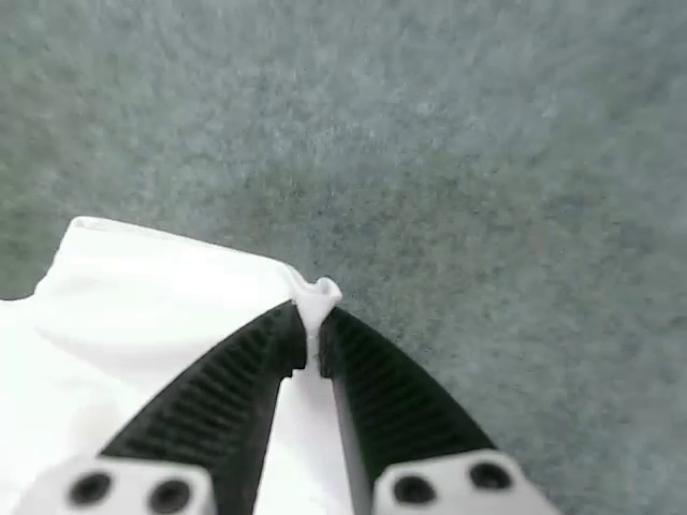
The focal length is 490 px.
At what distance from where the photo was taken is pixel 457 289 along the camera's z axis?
9.75 inches

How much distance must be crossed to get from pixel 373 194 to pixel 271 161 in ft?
0.173

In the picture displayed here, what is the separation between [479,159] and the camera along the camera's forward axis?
24.5cm

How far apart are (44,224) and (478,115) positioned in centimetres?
21.7

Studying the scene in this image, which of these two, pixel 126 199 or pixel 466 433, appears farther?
pixel 126 199

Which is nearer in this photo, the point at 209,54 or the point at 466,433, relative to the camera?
the point at 466,433

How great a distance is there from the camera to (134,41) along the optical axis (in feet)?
0.761

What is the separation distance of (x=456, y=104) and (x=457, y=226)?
61mm

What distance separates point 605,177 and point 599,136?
21 millimetres

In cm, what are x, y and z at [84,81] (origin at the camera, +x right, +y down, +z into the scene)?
(-11.9, -8.1, 23.1)

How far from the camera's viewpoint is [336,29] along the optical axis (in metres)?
0.238

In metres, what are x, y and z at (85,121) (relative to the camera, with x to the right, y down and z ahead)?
(-0.119, -0.061, 0.232)

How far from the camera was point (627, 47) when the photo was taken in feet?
0.810

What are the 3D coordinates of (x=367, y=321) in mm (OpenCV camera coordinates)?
(15, 35, 245)

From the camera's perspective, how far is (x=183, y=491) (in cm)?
7.1

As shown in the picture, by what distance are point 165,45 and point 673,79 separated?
255 mm

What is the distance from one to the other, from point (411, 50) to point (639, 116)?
0.121m

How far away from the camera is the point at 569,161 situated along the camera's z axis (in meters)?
0.248

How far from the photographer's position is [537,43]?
9.60 inches

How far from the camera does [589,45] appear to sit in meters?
0.246

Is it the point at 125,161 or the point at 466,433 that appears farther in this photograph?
the point at 125,161
